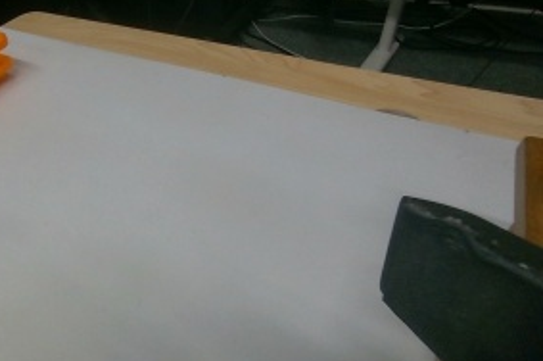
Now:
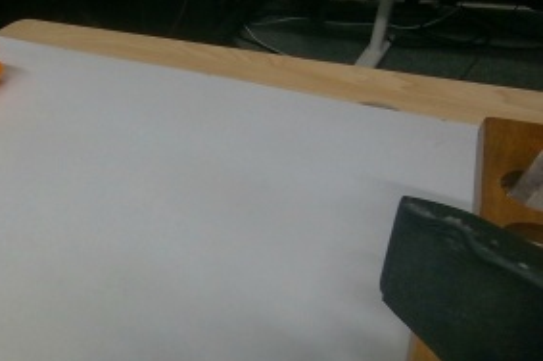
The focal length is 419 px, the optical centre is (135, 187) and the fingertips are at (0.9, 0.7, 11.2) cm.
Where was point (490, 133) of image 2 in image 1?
[532, 154]
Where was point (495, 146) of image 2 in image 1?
[538, 169]
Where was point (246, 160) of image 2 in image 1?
[261, 166]
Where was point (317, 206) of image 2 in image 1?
[334, 216]
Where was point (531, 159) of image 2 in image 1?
out of view
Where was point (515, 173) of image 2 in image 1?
out of view
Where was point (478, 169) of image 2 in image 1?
[519, 192]
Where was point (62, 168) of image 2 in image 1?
[71, 168]
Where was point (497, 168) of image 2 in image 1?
[540, 191]
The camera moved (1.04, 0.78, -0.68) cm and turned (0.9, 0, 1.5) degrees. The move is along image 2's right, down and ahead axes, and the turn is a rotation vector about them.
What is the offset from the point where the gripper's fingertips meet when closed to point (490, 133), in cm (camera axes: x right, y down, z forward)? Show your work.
Match in image 1: (532, 154)
Lens distortion: small
With the camera's turn undone = (532, 154) rotated by (-0.9, 0, -1.5) degrees = (531, 150)
Parallax in x = 531 − 490 = 41 px
Pixels from centre = 531 − 135 = 396 px
Depth = (focal length × move right − pixels from centre × move ahead) ÷ parallax = (419 × 1.04 − 396 × (-0.68)) ÷ 41 = (435.76 − (-269.28)) ÷ 41 = 705.04 ÷ 41 = 17.2 cm
Right of the camera ≈ 14.7 cm
Down from the camera ≈ -2.3 cm
From the fingertips = (right, down, depth) − fingertips = (14.7, -2.3, 17.2) − (0.9, 0.7, 11.2) = (13.8, -3.0, 6.0) cm
Between the fingers? no
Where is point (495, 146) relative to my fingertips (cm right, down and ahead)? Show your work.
Match in image 1: (538, 169)
Lens distortion: small
With the camera's turn undone = (538, 169) rotated by (-0.9, 0, -1.5) degrees = (537, 165)
Parallax in x = 537 − 495 = 42 px
Pixels from centre = 537 − 135 = 402 px
Depth = (focal length × move right − pixels from centre × move ahead) ÷ parallax = (419 × 1.04 − 402 × (-0.68)) ÷ 42 = (435.76 − (-273.36)) ÷ 42 = 709.12 ÷ 42 = 16.9 cm
Right of the camera ≈ 14.7 cm
Down from the camera ≈ -1.7 cm
From the fingertips = (right, down, depth) − fingertips = (14.7, -1.7, 16.9) − (0.9, 0.7, 11.2) = (13.8, -2.4, 5.7) cm
Between the fingers? no
